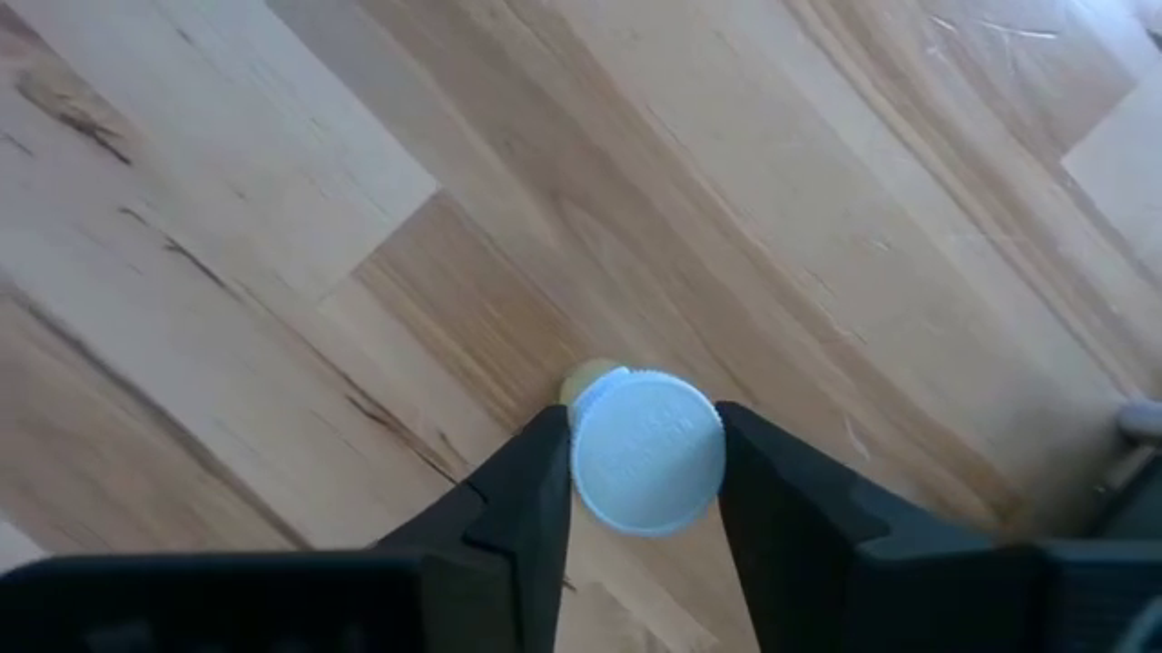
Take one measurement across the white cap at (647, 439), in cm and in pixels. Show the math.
Actual span ≈ 2.6 cm
Endpoints: (645, 536), (650, 372)
Span in pixels = √((650 - 645)² + (536 - 372)²) = 164 px
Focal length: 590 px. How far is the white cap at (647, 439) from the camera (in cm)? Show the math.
Distance = focal length × actual span / span in pixels = 590 × 2.6 / 164 = 9.4 cm
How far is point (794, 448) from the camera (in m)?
0.084
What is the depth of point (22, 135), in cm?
13.8
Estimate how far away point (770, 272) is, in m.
0.158
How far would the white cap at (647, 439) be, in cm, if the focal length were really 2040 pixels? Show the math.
Distance = focal length × actual span / span in pixels = 2040 × 2.6 / 164 = 32.3 cm
